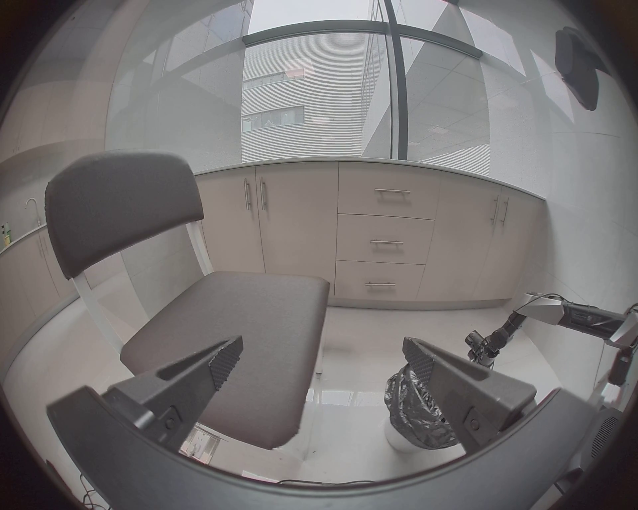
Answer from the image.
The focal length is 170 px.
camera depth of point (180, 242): 29.1 in
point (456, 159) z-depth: 35.7 in
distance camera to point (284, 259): 33.6 in
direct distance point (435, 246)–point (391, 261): 8.8 in
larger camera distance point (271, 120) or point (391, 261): point (271, 120)
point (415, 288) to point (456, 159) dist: 38.1 in
